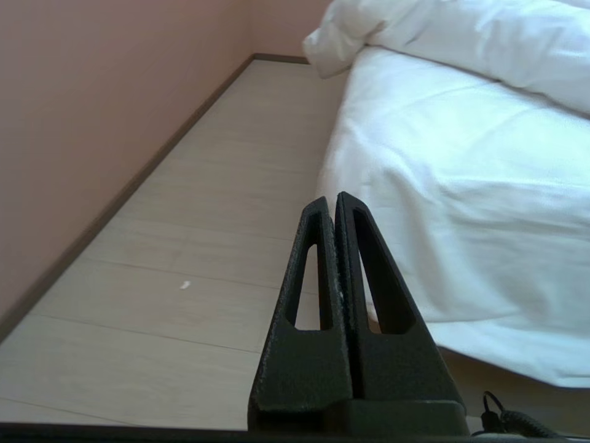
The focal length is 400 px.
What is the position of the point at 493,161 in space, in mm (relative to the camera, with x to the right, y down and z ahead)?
(232, -70, 465)

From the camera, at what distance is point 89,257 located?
1101mm

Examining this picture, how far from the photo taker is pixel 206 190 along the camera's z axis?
1.377 meters

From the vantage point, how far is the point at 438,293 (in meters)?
0.524

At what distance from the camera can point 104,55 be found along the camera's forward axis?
44.26 inches

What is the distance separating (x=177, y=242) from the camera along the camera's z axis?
1.158 meters

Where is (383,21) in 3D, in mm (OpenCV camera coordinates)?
(167, -378, 757)

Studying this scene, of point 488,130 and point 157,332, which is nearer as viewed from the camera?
point 488,130

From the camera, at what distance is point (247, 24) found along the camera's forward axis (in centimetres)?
236.0

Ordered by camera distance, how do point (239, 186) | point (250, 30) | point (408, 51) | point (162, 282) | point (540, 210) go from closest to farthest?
point (540, 210)
point (408, 51)
point (162, 282)
point (239, 186)
point (250, 30)

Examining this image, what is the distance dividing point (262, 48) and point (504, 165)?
236.6 centimetres

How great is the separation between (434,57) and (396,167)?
1.136ft

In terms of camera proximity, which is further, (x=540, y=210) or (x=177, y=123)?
(x=177, y=123)

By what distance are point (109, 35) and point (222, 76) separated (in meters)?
0.964

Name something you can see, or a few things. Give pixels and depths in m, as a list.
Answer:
- floor (198,246): 1.151 m

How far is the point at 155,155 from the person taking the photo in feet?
4.864

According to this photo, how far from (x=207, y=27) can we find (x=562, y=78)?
1609 millimetres

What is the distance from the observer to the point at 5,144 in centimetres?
84.4
